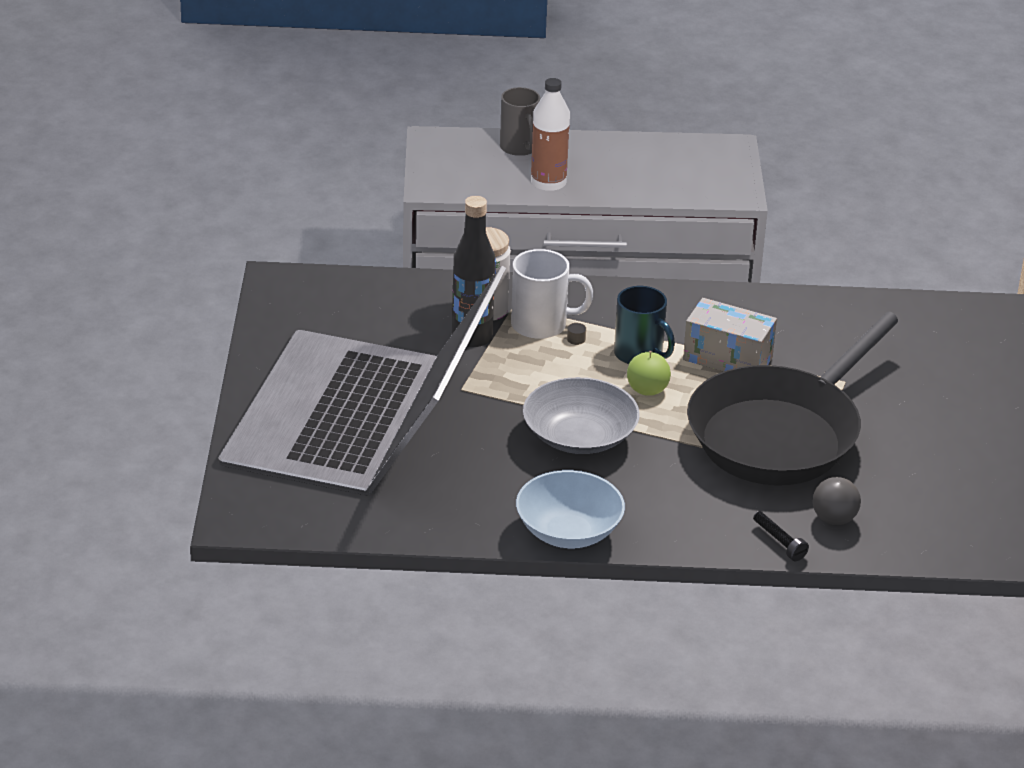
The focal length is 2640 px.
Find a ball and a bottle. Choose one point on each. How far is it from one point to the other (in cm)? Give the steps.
Ball: pixel (836, 501), depth ≈ 349.1 cm
Bottle: pixel (473, 271), depth ≈ 375.4 cm
Gap in the image plane ≈ 57.7 cm
Depth gap = 375.4 − 349.1 = 26.3 cm
Distance = √(gap in the image plane² + depth gap²) = √(57.7² + 26.3²) = 63.4 cm
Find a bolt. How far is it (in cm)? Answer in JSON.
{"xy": [784, 538], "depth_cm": 347.4}
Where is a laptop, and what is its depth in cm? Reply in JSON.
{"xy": [344, 407], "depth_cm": 368.6}
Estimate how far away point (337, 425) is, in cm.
365.2
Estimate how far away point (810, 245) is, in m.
5.612
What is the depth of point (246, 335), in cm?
383.9
